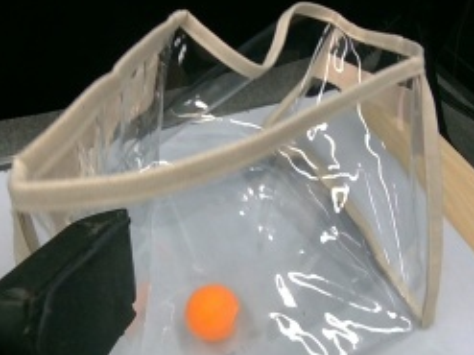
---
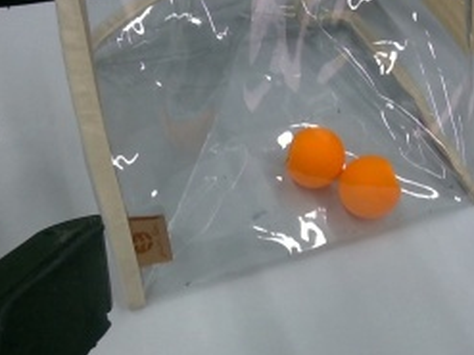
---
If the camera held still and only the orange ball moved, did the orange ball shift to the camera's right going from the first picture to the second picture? yes
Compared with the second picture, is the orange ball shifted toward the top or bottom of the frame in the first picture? bottom
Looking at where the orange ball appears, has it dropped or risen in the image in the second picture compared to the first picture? risen
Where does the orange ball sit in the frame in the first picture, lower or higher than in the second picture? lower
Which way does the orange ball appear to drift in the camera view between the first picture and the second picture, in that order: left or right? right
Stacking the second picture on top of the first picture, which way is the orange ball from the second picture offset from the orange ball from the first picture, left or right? right
